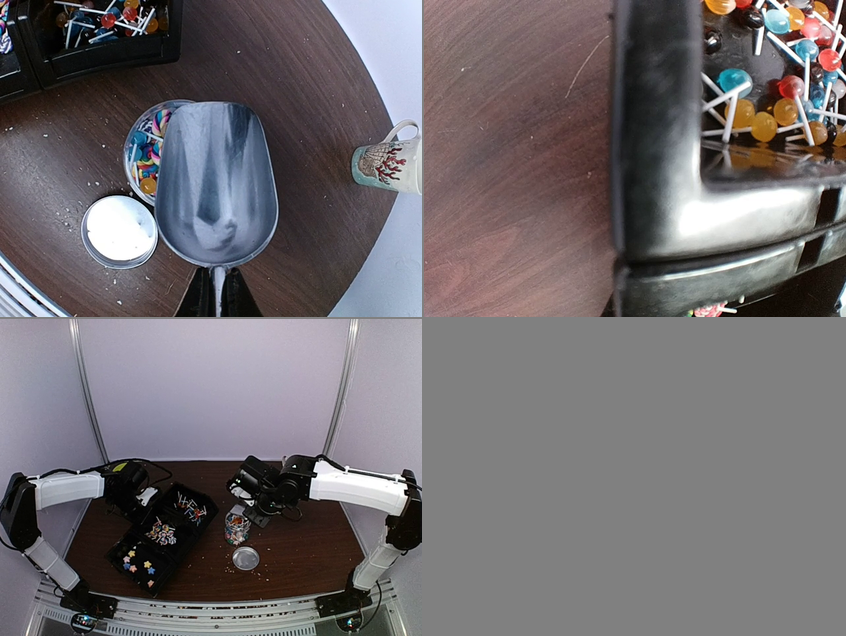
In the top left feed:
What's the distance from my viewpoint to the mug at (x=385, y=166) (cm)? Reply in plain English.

The mug at (x=385, y=166) sits 29.1 centimeters from the camera.

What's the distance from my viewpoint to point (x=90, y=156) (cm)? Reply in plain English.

Point (x=90, y=156) sits 22.0 centimeters from the camera.

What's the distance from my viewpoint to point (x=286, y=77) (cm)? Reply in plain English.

Point (x=286, y=77) sits 31.5 centimeters from the camera.

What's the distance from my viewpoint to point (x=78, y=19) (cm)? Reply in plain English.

Point (x=78, y=19) sits 15.7 centimeters from the camera.

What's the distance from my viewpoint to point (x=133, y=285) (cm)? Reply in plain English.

Point (x=133, y=285) sits 23.2 centimeters from the camera.

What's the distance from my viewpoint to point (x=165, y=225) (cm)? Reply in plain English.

Point (x=165, y=225) sits 10.1 centimeters from the camera.

